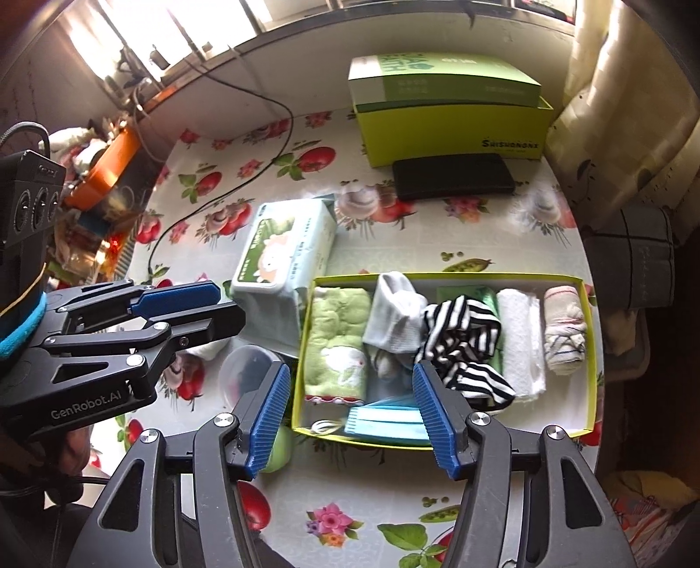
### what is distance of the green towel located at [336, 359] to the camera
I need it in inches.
9.1 in

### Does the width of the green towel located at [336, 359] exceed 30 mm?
yes

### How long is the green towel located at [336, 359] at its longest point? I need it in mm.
103 mm

